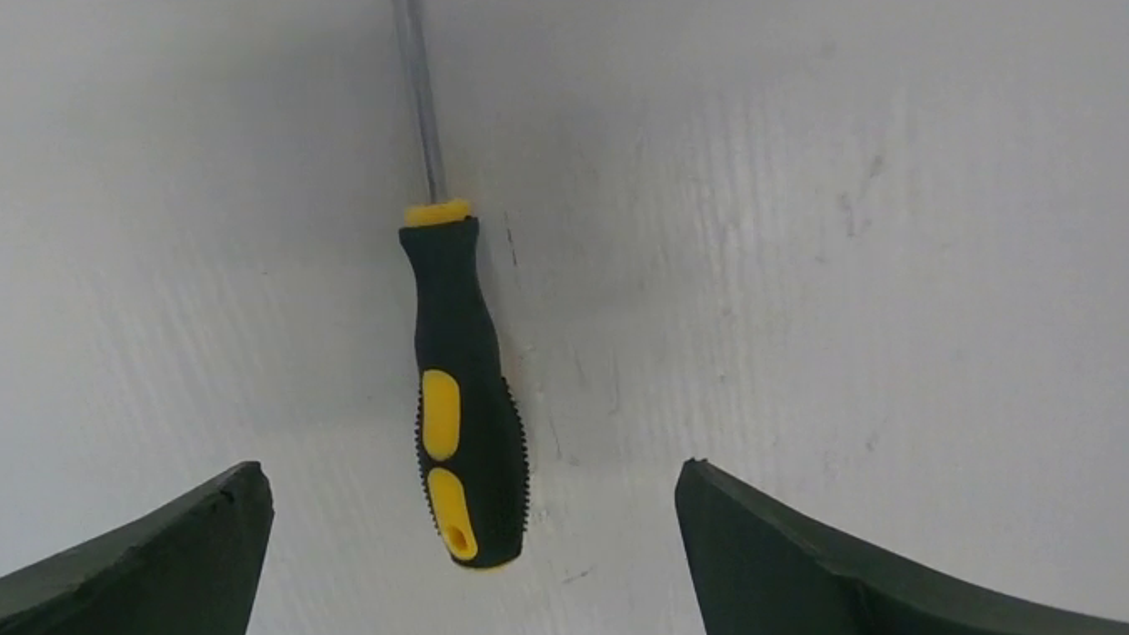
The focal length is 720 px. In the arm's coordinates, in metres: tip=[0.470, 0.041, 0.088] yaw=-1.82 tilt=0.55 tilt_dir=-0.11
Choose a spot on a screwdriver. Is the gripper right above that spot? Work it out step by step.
Screwdriver: at (468, 416)
Where the gripper would land: (491, 396)
Error right in the image ~ -0.005 m
Error up in the image ~ -0.004 m
Image right, in the arm's axes = (cos(yaw), sin(yaw)) = (cos(-1.82), sin(-1.82)) = (-0.247, -0.969)
Image up, in the arm's axes = (-sin(yaw), cos(yaw)) = (0.969, -0.247)
Move = error right * image right + error up * image up = -0.005 * (-0.247, -0.969) + (-0.004) * (0.969, -0.247) = (-0.003, 0.006) m
Target = tip + move = (0.470, 0.041) + (-0.003, 0.006) = (0.467, 0.047) m
Distance to move = sqrt((-0.003)**2 + 0.006**2) = 0.007 m
Lined up (within 0.02 m)? 0.007 < 0.02, so yes
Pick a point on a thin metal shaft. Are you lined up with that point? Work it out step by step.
Thin metal shaft: at (415, 66)
Where the gripper would land: (491, 396)
Error right in the image ~ -0.019 m
Error up in the image ~ 0.081 m
Image right, in the arm's axes = (cos(yaw), sin(yaw)) = (cos(-1.82), sin(-1.82)) = (-0.247, -0.969)
Image up, in the arm's axes = (-sin(yaw), cos(yaw)) = (0.969, -0.247)
Move = error right * image right + error up * image up = -0.019 * (-0.247, -0.969) + 0.081 * (0.969, -0.247) = (0.083, -0.002) m
Target = tip + move = (0.470, 0.041) + (0.083, -0.002) = (0.553, 0.039) m
Distance to move = sqrt(0.083**2 + (-0.002)**2) = 0.083 m
Lined up (within 0.02 m)? 0.083 >= 0.02, so no
